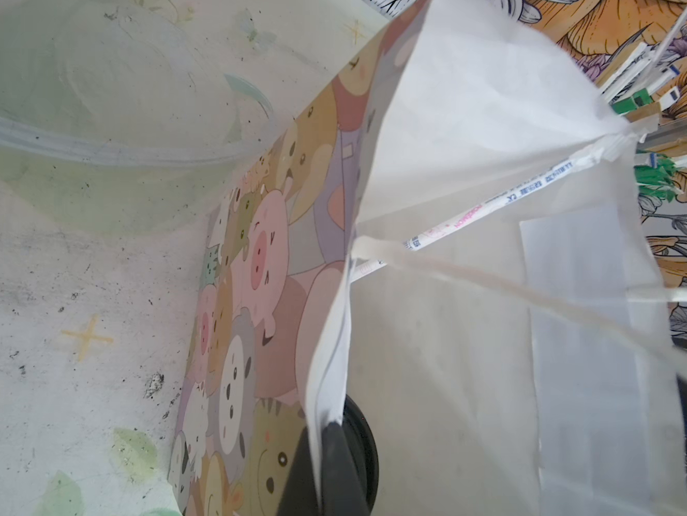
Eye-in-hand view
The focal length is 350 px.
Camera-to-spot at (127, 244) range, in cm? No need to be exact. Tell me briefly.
About 26 cm.
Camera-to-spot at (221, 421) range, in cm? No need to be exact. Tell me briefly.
About 16 cm.
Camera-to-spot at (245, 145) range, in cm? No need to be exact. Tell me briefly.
About 32 cm.
